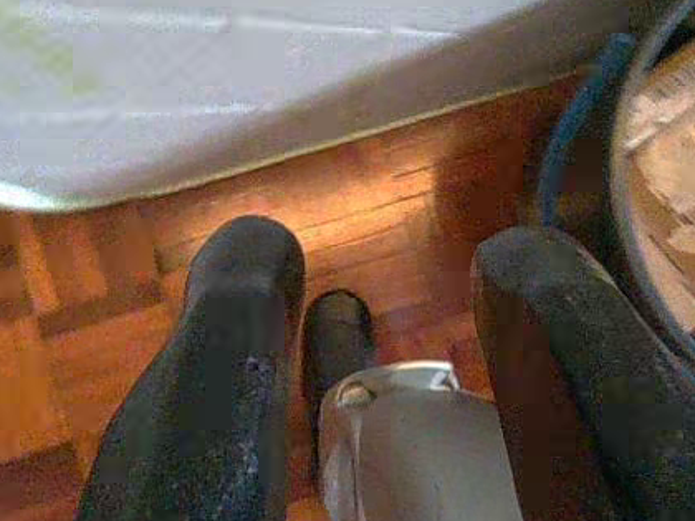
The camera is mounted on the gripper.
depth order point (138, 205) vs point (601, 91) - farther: Point (138, 205)
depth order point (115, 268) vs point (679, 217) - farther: Point (115, 268)
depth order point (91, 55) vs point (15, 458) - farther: Point (15, 458)
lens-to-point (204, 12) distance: 224 millimetres
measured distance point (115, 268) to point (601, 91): 431 millimetres
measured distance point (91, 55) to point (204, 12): 44 millimetres
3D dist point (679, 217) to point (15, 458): 592 millimetres
